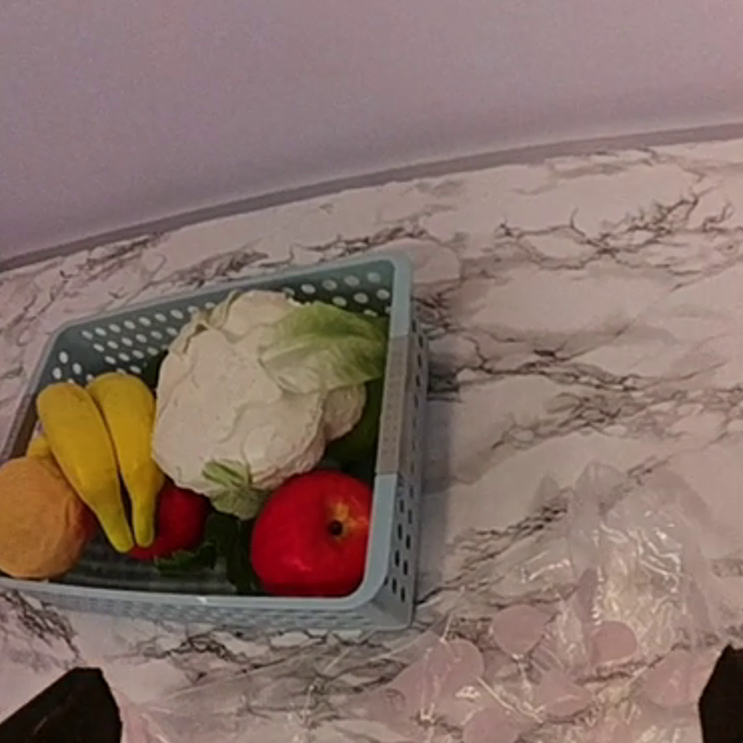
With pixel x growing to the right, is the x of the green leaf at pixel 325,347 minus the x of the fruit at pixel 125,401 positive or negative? Positive
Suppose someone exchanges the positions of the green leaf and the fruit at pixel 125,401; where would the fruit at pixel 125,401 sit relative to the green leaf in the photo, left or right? Right
